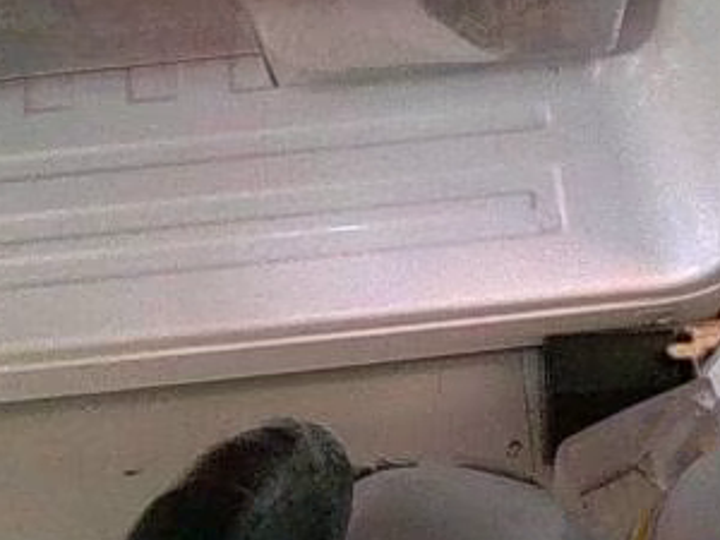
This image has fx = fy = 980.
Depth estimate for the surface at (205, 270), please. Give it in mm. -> Seen from the camera, the surface at (205, 270) lies at a depth of 458 mm.
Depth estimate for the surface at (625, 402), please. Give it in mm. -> Seen from the camera, the surface at (625, 402) lies at a depth of 459 mm.
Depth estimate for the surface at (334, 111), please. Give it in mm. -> Seen from the camera, the surface at (334, 111) lies at a depth of 435 mm.
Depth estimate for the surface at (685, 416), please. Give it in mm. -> Seen from the camera, the surface at (685, 416) lies at a depth of 432 mm.
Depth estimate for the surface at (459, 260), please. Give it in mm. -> Seen from the camera, the surface at (459, 260) lies at a depth of 452 mm.
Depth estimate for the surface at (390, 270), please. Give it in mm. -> Seen from the camera, the surface at (390, 270) lies at a depth of 452 mm.
